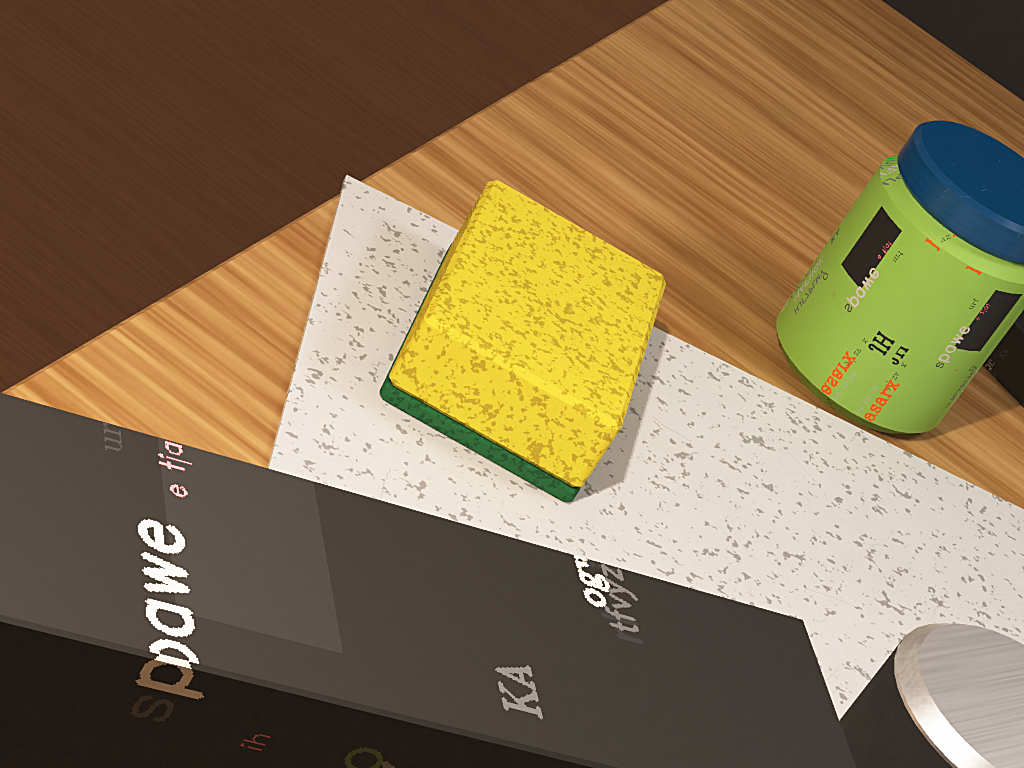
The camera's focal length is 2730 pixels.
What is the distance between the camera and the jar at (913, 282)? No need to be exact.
~97 cm.

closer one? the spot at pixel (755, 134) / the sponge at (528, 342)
The sponge at (528, 342).

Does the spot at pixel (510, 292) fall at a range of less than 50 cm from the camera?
No.

